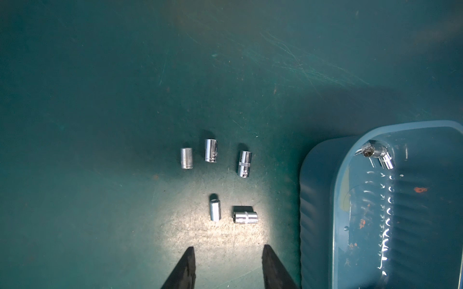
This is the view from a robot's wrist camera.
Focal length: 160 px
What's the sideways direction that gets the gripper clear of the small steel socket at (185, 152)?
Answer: right
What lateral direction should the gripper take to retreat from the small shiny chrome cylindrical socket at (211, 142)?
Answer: right
